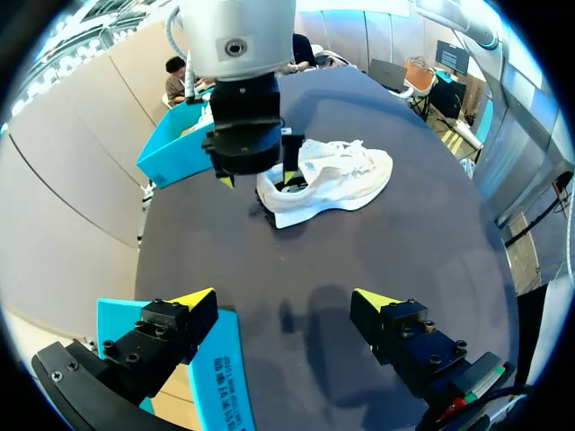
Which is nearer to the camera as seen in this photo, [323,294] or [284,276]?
[323,294]

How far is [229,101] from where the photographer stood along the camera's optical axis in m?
0.150

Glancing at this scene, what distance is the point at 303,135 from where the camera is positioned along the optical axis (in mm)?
230

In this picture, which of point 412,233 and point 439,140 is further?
point 439,140

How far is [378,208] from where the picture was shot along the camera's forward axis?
1.158ft

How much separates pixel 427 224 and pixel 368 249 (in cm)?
14.4

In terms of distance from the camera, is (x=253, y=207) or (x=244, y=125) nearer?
(x=244, y=125)

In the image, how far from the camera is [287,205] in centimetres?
32.5

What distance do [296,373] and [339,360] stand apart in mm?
75

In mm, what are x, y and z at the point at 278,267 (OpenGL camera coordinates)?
(-13, -86, -342)

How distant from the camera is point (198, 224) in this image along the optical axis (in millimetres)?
434

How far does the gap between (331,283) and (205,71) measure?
0.337 m

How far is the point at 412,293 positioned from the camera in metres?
0.261

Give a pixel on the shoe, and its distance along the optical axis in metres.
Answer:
[338, 180], 0.303 metres

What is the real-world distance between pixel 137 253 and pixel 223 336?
1.593m

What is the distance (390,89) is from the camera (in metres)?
1.148

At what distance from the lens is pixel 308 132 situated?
0.512 metres

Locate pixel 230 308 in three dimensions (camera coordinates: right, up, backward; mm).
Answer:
(-104, -167, -321)
